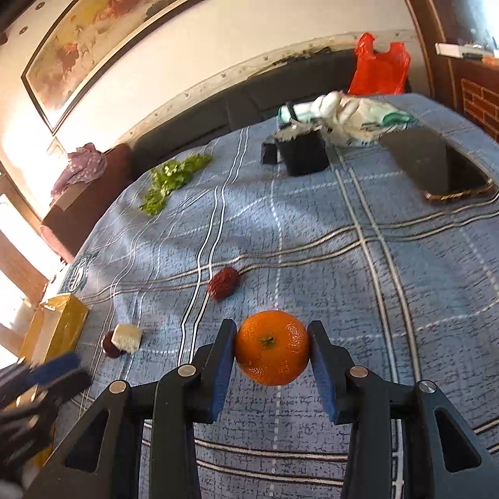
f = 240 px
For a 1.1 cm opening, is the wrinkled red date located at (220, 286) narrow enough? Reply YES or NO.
NO.
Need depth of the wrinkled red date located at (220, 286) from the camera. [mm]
Approximately 192 mm.
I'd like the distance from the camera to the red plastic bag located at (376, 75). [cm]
About 66.3 cm.
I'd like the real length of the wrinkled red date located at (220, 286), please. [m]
Best guess, 0.030 m.
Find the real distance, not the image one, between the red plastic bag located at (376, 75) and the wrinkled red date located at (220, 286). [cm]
Straight line: 105.0 cm.
